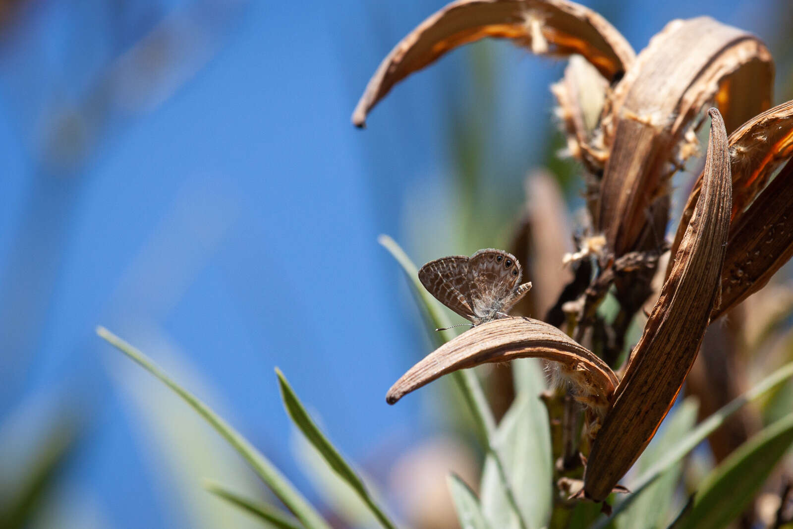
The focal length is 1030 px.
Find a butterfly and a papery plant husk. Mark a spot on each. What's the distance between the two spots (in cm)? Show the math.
Butterfly: pixel (476, 284), depth ≈ 15.4 cm
Papery plant husk: pixel (667, 330), depth ≈ 13.6 cm
Difference across the image ≈ 2.5 cm
Depth difference = 15.4 - 13.6 = 1.8 cm
Distance = √(difference across the image² + depth difference²) = √(2.5² + 1.8²) = 3.1 cm
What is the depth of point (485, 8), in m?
0.182
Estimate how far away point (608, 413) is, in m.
0.141
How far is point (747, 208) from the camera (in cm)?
14.9
